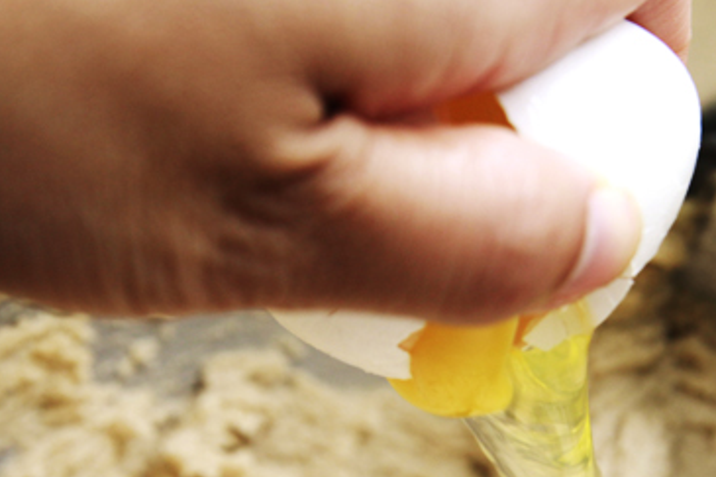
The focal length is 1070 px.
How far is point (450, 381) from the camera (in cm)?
15.6
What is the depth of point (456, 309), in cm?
13.2
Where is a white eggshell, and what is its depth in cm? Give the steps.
Pixel: (591, 128)
Edge pixels: (352, 364), (685, 69)
Size in pixels = √((685 - 352)² + (364 - 69)²) = 445 px
Real size ≈ 6.2 cm
Depth = focal length × real size / size in pixels = 1070 × 6.2 / 445 = 14.9 cm
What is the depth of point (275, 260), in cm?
12.3
